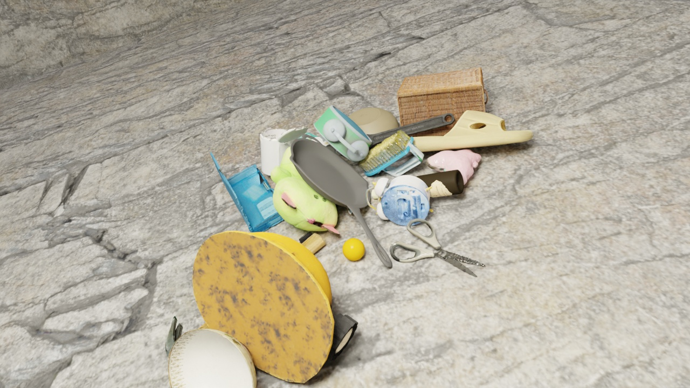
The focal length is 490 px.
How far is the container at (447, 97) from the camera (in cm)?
112.2
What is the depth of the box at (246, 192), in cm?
107.7
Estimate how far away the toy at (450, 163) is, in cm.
98.1
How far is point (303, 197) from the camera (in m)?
0.931
